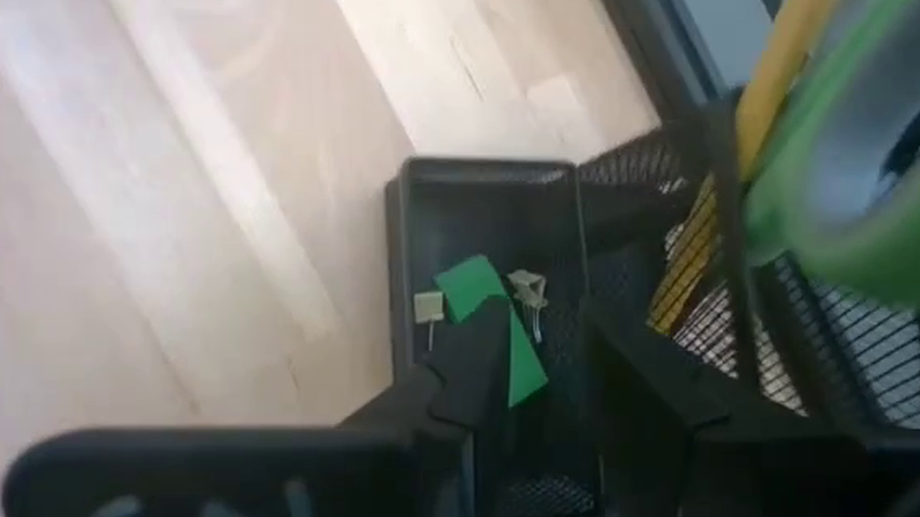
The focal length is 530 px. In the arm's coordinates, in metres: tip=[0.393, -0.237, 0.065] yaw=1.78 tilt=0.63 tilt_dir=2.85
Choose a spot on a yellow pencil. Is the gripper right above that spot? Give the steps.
Yellow pencil: at (746, 141)
Spot straight below the gripper: (461, 328)
Error right in the image ≈ 0.025 m
Error up in the image ≈ 0.032 m
Image right, in the arm's axes = (cos(yaw), sin(yaw)) = (cos(1.78), sin(1.78)) = (-0.208, 0.978)
Image up, in the arm's axes = (-sin(yaw), cos(yaw)) = (-0.978, -0.208)
Move = error right · image right + error up · image up = 0.025 · (-0.208, 0.978) + 0.032 · (-0.978, -0.208) = (-0.036, 0.018) m
Goal = tip + move = (0.393, -0.237) + (-0.036, 0.018) = (0.357, -0.219) m
Distance to move = √((-0.036)² + 0.018²) = 0.040 m
Lined up (within 0.02 m)? 0.040 ≥ 0.02, so no
